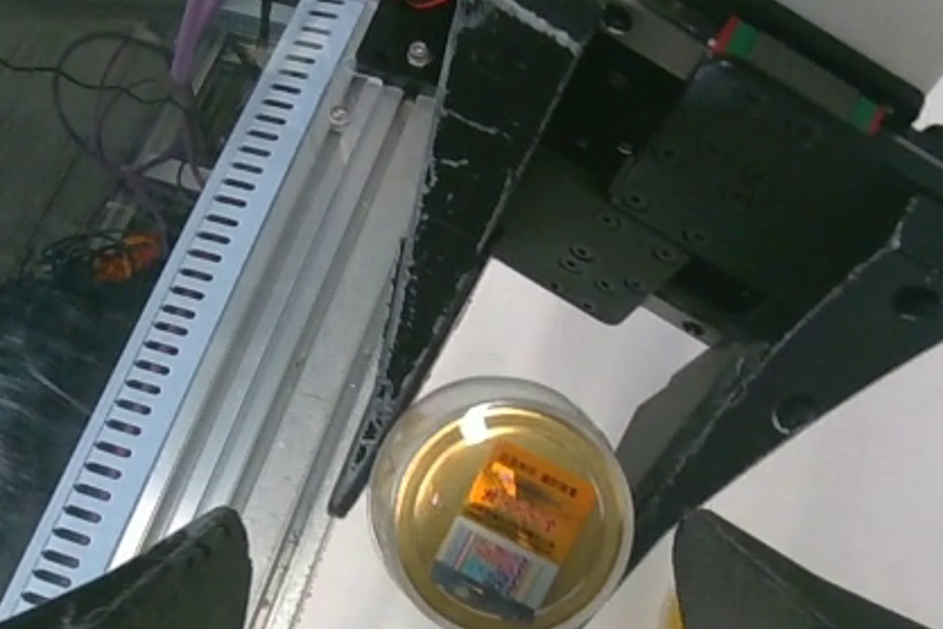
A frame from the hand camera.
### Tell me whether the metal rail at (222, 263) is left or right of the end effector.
Left

